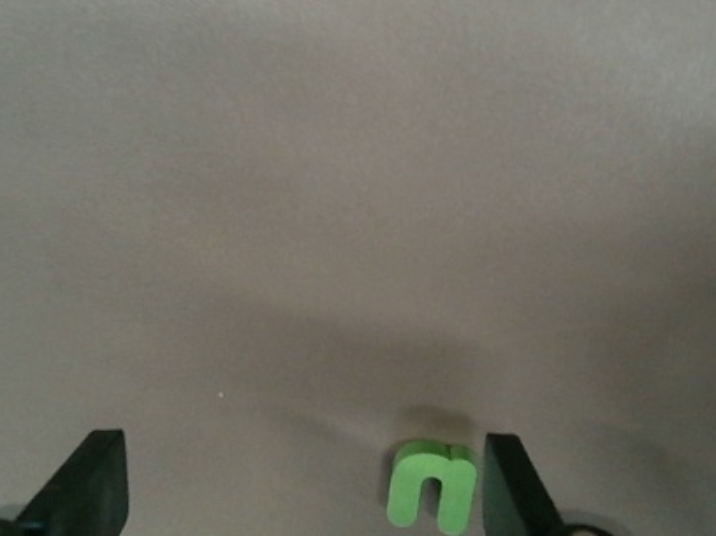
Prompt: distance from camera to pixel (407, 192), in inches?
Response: I'd say 7.3 in.

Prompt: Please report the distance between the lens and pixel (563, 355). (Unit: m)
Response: It's about 0.192 m away.

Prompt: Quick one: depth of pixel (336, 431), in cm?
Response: Looks like 20.4 cm.

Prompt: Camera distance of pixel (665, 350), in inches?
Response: The camera is 7.5 in from pixel (665, 350).

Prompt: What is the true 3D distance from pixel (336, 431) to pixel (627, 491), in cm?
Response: The distance is about 8.5 cm.

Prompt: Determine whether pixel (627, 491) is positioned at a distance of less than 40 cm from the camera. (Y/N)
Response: Y

